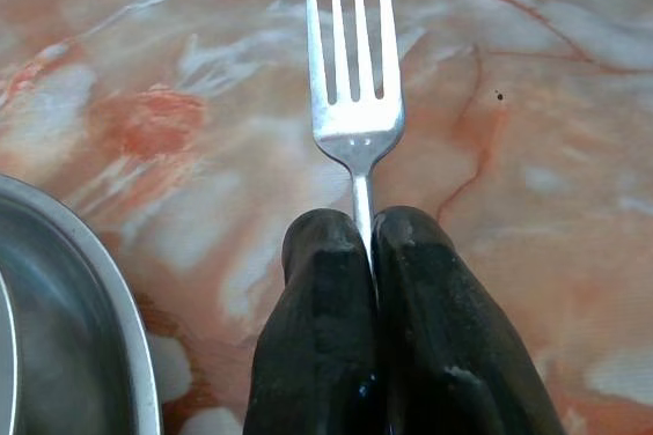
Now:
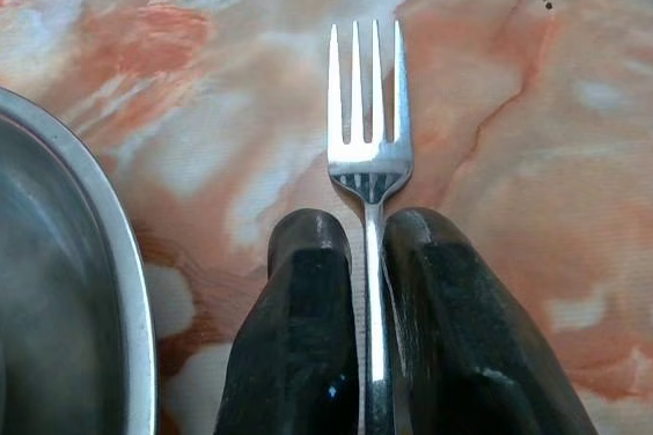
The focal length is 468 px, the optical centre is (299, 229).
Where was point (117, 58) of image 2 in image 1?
[121, 140]
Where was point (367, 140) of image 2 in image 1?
moved
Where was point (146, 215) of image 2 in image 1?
[148, 289]
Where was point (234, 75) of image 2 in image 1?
[226, 158]
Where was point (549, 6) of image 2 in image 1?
[500, 97]
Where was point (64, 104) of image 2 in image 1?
[75, 183]
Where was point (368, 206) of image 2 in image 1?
hidden
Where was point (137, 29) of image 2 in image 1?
[139, 113]
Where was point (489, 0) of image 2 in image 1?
[449, 90]
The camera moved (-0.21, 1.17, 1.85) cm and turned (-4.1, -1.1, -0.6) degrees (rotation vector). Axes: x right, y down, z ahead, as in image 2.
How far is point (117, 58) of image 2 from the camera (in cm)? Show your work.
Match in image 1: (121, 140)
Lens distortion: small
Without the rotation = (121, 140) rotated by (4.1, 1.1, 0.6) degrees = (130, 104)
Shift in y = 104 − 58 = 46 px
Pixels from centre = 104 − 229 = -125 px
Depth = (focal length × move down − pixels from centre × move ahead) ÷ shift = (468 × 1.17 − (-125) × 1.85) ÷ 46 = (547.56 − (-231.25)) ÷ 46 = 778.81 ÷ 46 = 16.9 cm
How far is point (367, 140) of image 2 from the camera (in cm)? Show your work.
Match in image 1: it moved, so can't triangulate
Estimated depth ≈ 13.1 cm
